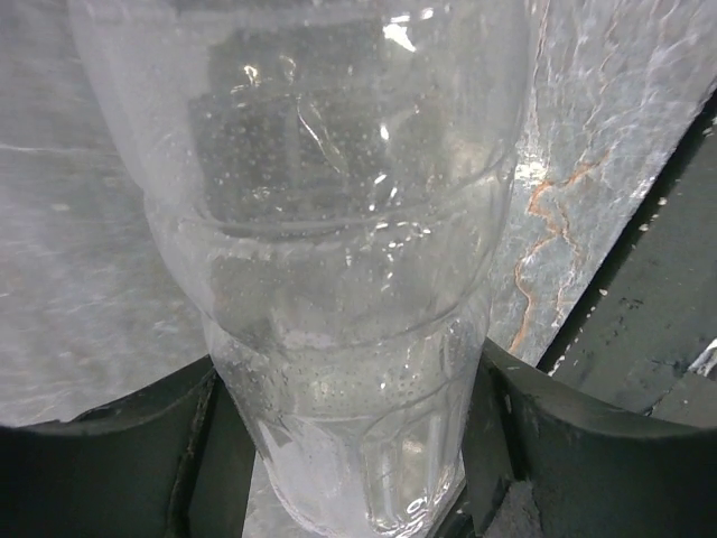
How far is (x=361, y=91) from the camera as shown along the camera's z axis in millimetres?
134

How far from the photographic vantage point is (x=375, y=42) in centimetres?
13.0

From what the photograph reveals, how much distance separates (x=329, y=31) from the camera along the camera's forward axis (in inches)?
5.05

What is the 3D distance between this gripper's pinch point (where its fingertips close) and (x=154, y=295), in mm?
103

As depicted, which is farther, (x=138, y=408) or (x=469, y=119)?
(x=469, y=119)

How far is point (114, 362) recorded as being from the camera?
0.22 meters

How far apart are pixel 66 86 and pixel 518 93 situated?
0.492 ft

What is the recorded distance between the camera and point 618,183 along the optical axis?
6.37 inches

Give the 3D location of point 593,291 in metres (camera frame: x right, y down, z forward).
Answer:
(0.100, 0.009, 0.191)

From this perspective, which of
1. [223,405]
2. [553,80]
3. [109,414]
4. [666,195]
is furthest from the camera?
[666,195]

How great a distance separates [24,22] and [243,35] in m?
0.07

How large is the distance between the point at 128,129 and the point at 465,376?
0.14 meters

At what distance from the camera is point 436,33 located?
0.13m

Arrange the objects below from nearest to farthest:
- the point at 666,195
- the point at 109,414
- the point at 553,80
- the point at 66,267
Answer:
1. the point at 109,414
2. the point at 553,80
3. the point at 666,195
4. the point at 66,267

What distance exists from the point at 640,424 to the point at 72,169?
18.8cm

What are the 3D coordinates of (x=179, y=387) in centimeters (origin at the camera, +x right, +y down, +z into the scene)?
(-3.7, 2.4, 8.8)

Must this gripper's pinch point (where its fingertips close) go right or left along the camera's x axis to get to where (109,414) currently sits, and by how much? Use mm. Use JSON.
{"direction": "left", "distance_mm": 41}

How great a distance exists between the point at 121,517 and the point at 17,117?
0.15 metres

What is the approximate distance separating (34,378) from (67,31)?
0.588ft

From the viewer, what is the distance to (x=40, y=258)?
0.605 feet

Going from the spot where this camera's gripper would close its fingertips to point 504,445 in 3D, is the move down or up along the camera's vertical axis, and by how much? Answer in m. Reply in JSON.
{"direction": "down", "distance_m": 0.017}

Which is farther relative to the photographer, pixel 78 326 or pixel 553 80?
pixel 78 326

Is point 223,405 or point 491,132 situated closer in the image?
point 223,405

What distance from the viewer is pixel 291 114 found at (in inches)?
5.23

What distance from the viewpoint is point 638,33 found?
0.13m

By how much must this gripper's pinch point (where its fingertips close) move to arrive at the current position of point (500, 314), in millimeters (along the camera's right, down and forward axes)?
(63, 1, 49)

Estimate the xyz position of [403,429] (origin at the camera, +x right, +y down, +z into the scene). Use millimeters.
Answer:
(10, 41, 113)
